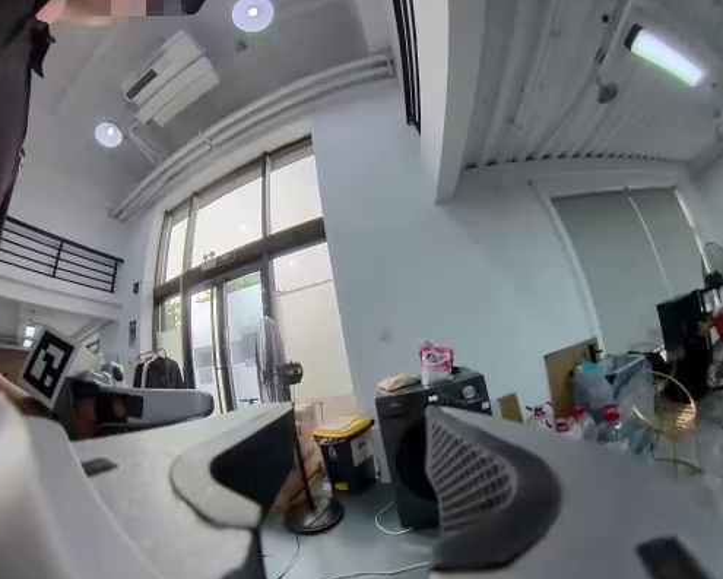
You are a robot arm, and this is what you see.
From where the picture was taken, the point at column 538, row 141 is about 64.3 in away.
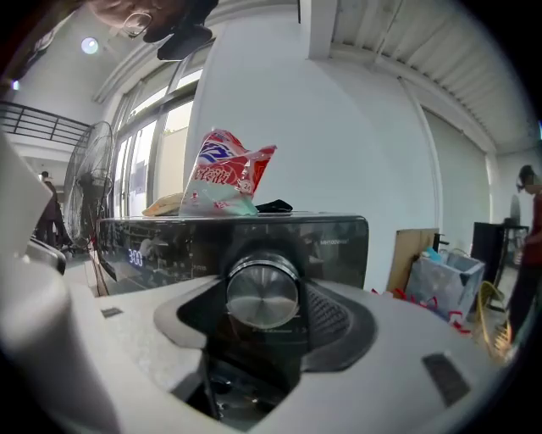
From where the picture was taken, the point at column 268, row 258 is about 3.7 in away.
